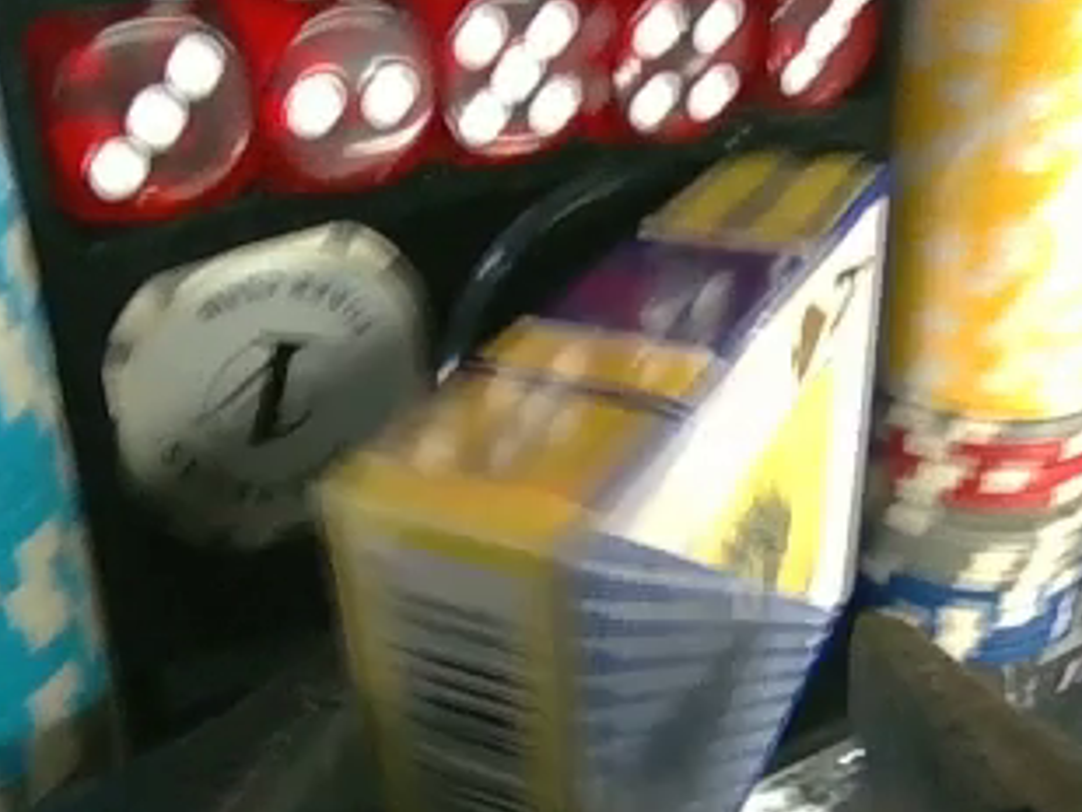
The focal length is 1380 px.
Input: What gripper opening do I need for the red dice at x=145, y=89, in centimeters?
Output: It's about 1.7cm across.
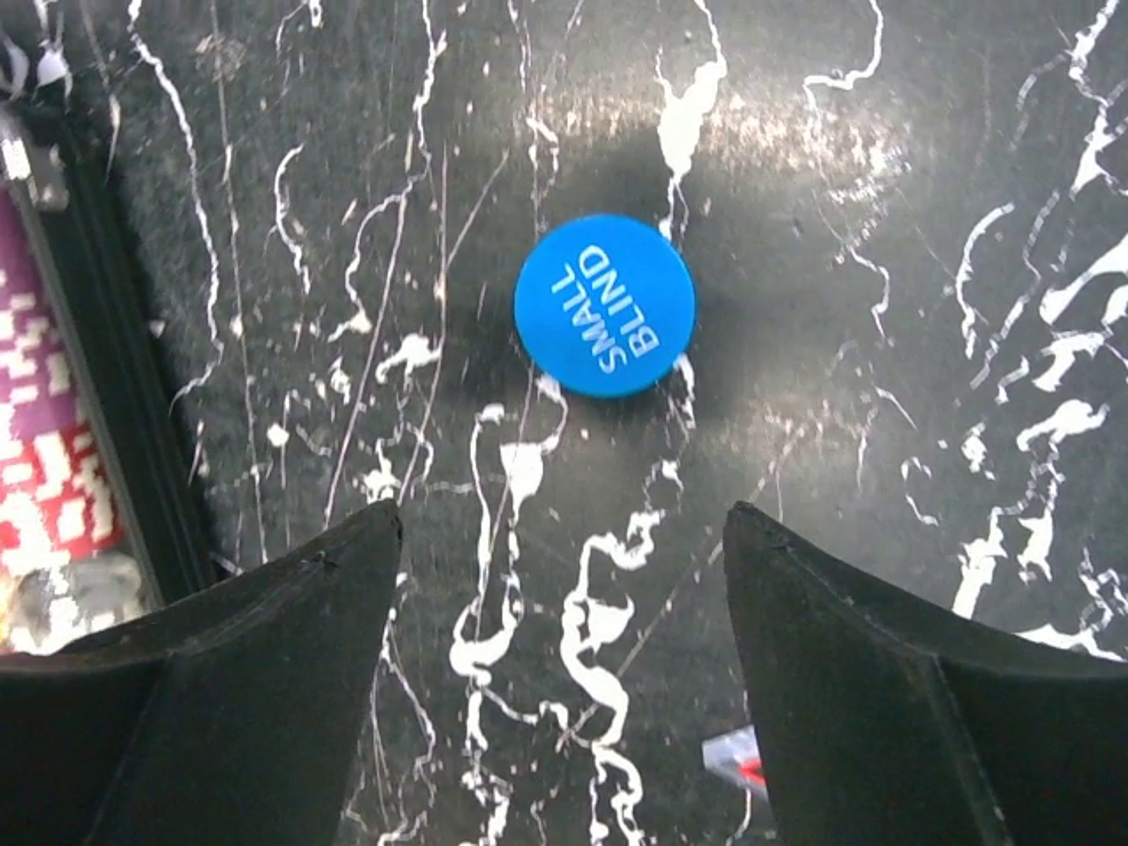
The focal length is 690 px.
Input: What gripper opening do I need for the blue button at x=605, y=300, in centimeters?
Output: It's about 5.0cm across.
